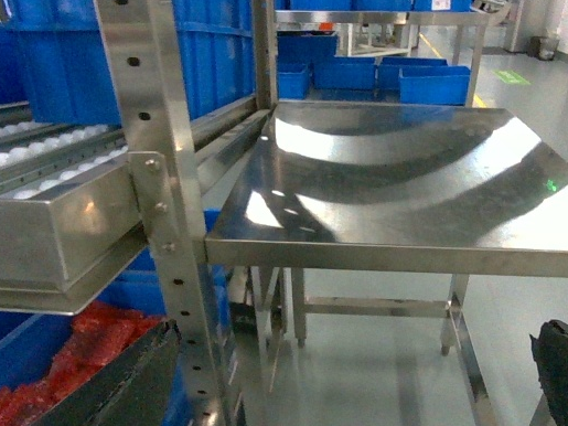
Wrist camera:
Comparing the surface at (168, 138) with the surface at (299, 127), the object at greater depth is the surface at (299, 127).
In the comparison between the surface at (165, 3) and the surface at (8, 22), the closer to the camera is the surface at (165, 3).
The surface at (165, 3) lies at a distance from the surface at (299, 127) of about fifty-four centimetres.
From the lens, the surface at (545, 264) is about forty-nine centimetres away.
